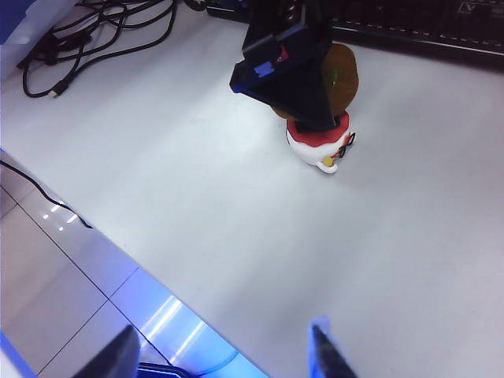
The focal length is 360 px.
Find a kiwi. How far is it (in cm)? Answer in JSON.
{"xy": [348, 72], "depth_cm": 25.1}
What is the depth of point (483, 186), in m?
0.29
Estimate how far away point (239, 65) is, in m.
0.21
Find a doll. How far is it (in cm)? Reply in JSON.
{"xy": [319, 149], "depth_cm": 29.2}
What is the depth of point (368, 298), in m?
0.26
